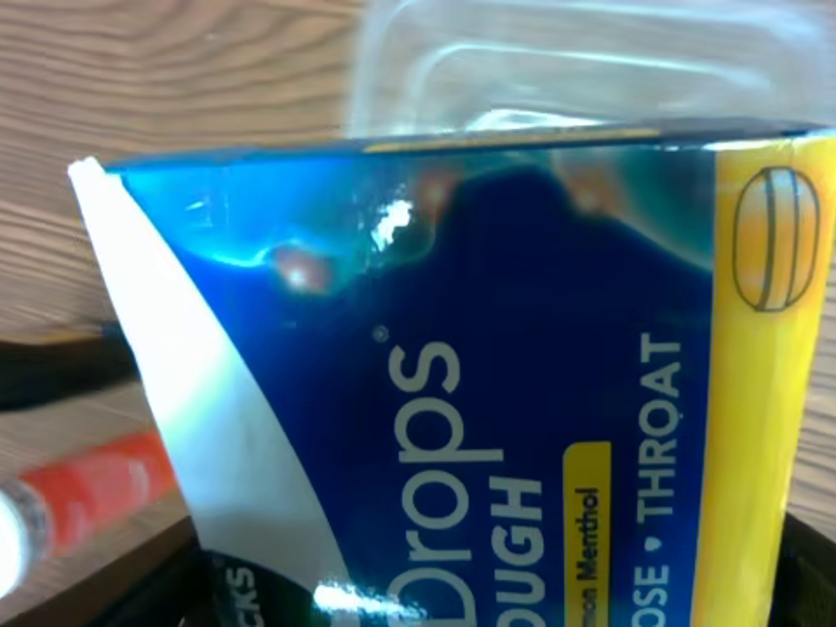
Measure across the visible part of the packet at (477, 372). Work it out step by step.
Actual span ≈ 7.4 cm
Edges: (141, 372), (807, 372)
Span in the image = 807 - 141 = 666 px
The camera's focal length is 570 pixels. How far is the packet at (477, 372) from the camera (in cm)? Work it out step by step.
Distance from the camera = focal length · actual span / span in the image = 570 · 7.4 / 666 = 6.3 cm
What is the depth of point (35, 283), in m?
0.310
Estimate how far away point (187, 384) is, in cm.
6.4
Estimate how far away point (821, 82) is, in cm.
22.8
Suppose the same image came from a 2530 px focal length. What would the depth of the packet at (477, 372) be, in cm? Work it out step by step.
Distance from the camera = focal length · actual span / span in the image = 2530 · 7.4 / 666 = 28.1 cm
